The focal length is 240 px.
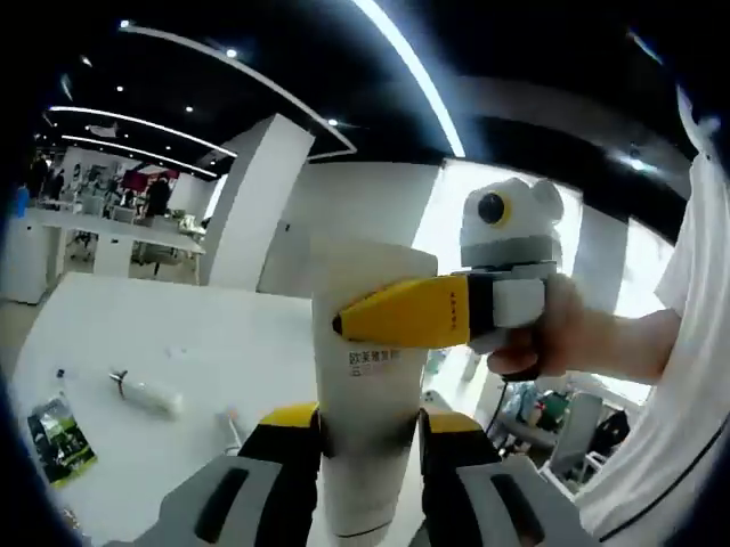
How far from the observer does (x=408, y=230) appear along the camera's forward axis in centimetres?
268.4

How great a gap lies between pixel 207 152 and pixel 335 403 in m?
5.99

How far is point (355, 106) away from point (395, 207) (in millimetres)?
1371

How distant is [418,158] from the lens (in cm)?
269.4

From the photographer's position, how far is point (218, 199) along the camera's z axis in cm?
239.5

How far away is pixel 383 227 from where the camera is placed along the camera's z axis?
281.0 centimetres

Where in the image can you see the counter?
(149, 342)

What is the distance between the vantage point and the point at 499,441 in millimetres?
1000

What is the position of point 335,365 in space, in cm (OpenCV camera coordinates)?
(-1.4, 2.5, 8.5)

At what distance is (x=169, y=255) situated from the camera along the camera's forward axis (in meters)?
2.26

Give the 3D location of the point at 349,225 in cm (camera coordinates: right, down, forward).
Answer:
(-30.9, -93.0, 300.3)

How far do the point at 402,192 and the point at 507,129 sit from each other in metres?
1.50

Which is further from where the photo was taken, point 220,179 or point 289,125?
point 220,179

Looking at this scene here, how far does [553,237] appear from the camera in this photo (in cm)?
12.3

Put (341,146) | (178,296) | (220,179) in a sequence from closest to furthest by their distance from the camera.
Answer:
(178,296)
(341,146)
(220,179)

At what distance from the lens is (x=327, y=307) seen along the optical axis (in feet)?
0.26

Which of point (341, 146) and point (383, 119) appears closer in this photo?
point (383, 119)

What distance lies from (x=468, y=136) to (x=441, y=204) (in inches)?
35.33
